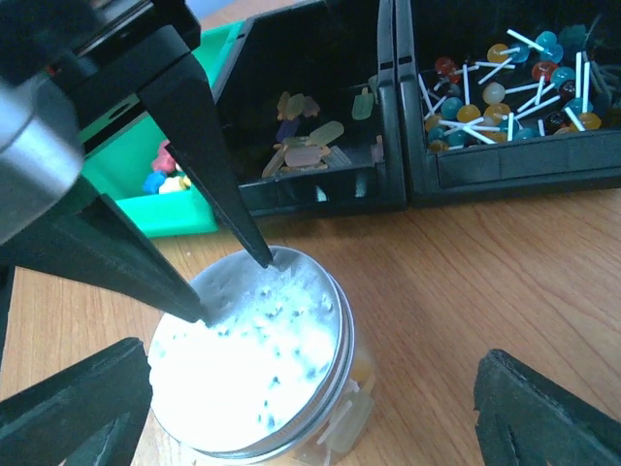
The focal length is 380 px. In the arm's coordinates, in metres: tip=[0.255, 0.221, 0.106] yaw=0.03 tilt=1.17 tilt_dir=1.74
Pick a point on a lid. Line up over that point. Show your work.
Lid: pixel (231, 381)
Spot straight below the gripper: (382, 445)
Offset right in the image ≈ -0.041 m
Offset up in the image ≈ 0.010 m
Image right, in the arm's axes = (cos(yaw), sin(yaw)) = (cos(0.03), sin(0.03)) = (1.000, 0.030)
Image up, in the arm's axes = (-sin(yaw), cos(yaw)) = (-0.030, 1.000)
Move = offset right × image right + offset up × image up = -0.041 × (1.000, 0.030) + 0.010 × (-0.030, 1.000) = (-0.041, 0.009) m
Goal = tip + move = (0.255, 0.221) + (-0.041, 0.009) = (0.214, 0.230) m
Length of the move = √((-0.041)² + 0.009²) = 0.042 m
Lined up before the move (within 0.02 m)? 0.042 ≥ 0.02, so no
